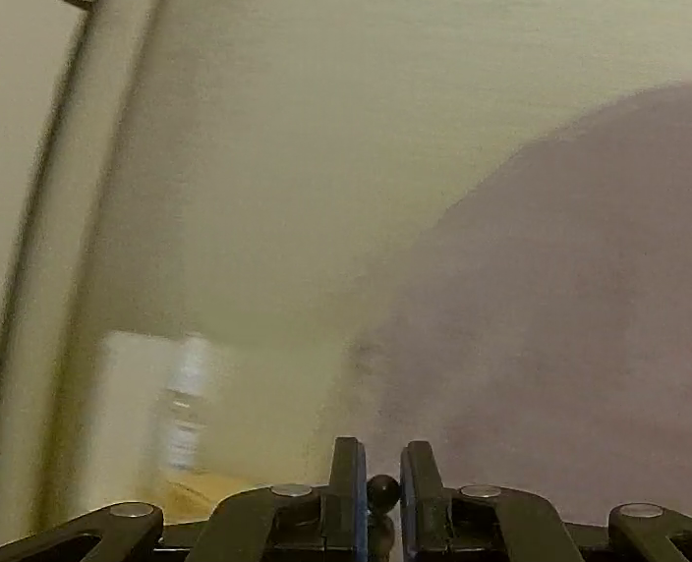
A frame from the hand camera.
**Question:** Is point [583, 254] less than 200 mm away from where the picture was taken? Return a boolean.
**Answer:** False

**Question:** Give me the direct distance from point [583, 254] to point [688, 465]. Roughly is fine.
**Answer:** About 127 mm

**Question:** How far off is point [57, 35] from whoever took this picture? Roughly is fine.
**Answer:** About 588 mm

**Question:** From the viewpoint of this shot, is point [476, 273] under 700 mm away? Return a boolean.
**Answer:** True

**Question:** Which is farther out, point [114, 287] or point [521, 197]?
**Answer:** Point [114, 287]

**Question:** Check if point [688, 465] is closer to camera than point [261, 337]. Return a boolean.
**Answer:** True

